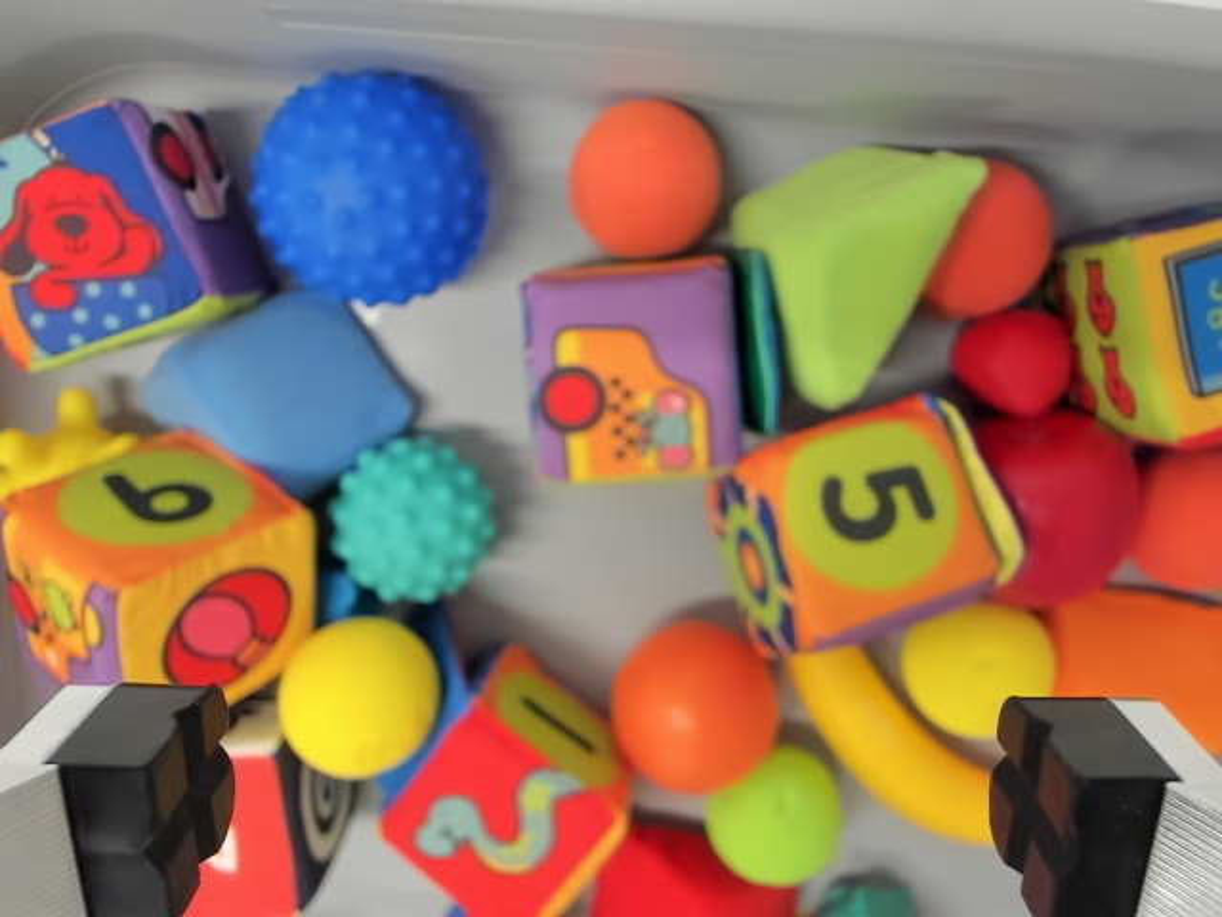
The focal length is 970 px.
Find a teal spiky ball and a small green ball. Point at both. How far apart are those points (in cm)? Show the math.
Teal spiky ball: at (411, 518), depth ≈ 38.2 cm
Small green ball: at (774, 814), depth ≈ 41.5 cm
Gap in the image plane ≈ 19.6 cm
Depth gap = 41.5 − 38.2 = 3.3 cm
Total distance = √(gap in the image plane² + depth gap²) = √(19.6² + 3.3²) = 19.9 cm
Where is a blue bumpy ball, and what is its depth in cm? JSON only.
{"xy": [369, 186], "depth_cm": 33.4}
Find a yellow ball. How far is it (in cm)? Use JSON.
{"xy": [359, 698], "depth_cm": 36.9}
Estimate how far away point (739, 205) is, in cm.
38.0
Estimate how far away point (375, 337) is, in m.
0.425
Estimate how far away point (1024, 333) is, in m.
0.385
